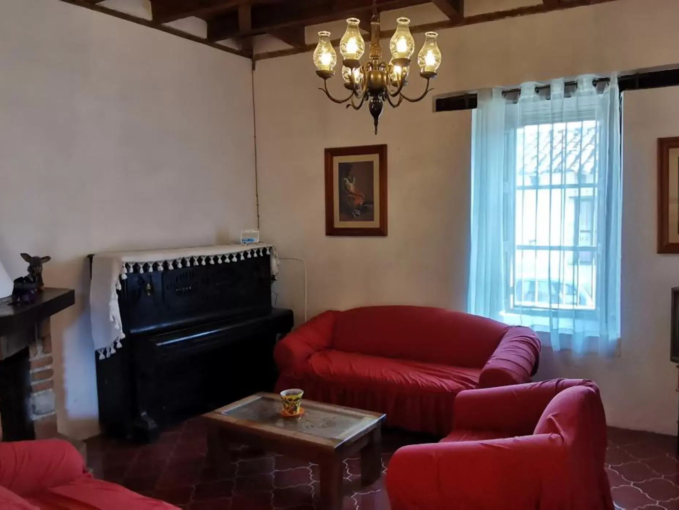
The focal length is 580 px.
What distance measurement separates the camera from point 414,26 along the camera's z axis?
4343 mm

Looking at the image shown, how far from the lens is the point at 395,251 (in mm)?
4548

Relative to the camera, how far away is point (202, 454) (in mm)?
3607

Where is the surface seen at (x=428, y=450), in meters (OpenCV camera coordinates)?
(0.34, 0.74, 2.16)

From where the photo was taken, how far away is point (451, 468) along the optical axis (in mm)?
2117

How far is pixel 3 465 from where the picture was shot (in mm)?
2227

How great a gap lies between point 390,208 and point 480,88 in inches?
44.5

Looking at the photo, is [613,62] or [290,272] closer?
[613,62]

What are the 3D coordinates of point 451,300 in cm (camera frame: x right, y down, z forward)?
(85, 34, 429)

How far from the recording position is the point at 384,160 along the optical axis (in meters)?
4.52

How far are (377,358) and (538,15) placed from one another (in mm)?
2623

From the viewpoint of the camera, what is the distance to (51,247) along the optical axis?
3.79 meters

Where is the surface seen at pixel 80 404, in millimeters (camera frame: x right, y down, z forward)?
(-1684, 980, 3988)

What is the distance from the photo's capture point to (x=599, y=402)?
94.4 inches

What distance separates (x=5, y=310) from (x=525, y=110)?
10.5 ft

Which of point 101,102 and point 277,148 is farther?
point 277,148

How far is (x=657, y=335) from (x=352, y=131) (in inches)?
107

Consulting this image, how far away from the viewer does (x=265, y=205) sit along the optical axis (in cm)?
519

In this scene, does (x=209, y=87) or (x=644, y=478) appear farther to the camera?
(x=209, y=87)

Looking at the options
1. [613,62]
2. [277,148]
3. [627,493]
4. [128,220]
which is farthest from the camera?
[277,148]

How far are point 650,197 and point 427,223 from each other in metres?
1.57

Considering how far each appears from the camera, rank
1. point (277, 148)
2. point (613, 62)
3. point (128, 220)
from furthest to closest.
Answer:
point (277, 148) > point (128, 220) > point (613, 62)

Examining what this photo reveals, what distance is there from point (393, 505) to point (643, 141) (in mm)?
2743
